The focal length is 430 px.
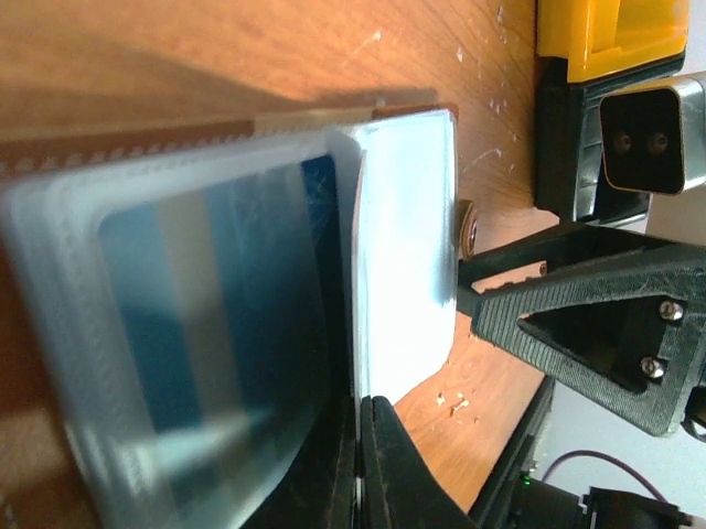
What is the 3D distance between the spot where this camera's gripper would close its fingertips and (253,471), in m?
0.023

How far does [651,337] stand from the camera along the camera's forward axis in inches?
5.90

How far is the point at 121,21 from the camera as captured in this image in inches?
2.53

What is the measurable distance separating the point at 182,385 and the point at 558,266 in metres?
0.174

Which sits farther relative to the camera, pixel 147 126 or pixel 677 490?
pixel 677 490

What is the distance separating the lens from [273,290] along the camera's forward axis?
0.085 metres

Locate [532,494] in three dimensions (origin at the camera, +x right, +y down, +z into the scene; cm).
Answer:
(18.5, 23.1, 43.2)

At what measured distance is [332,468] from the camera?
6.4 cm

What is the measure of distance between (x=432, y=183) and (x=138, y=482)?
0.111 meters

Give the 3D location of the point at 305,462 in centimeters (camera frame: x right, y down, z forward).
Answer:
(-0.7, 2.9, 6.4)

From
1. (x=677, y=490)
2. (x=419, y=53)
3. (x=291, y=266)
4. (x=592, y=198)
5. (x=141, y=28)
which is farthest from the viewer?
(x=677, y=490)

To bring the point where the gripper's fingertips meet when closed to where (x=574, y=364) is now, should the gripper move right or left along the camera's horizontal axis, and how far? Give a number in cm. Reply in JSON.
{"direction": "right", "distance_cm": 7.9}

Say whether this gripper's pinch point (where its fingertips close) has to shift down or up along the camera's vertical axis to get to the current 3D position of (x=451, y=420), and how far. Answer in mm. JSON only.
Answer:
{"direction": "down", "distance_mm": 54}

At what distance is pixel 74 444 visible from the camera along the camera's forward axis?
65 mm

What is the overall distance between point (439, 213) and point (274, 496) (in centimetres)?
10.9

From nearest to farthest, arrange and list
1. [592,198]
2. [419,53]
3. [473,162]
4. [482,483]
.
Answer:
[419,53] → [473,162] → [592,198] → [482,483]

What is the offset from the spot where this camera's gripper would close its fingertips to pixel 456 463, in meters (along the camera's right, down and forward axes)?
(0.066, 0.090, 0.176)

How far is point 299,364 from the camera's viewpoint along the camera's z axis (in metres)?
0.094

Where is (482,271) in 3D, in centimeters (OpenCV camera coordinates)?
(5.7, 0.3, 18.4)

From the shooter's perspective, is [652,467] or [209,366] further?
[652,467]

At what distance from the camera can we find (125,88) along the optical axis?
66 mm

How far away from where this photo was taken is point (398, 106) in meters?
0.140

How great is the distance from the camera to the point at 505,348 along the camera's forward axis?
0.157 metres

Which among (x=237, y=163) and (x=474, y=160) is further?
(x=474, y=160)

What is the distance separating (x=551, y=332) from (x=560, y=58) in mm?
193

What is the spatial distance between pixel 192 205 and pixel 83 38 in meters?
0.027

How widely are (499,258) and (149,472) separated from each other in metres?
0.155
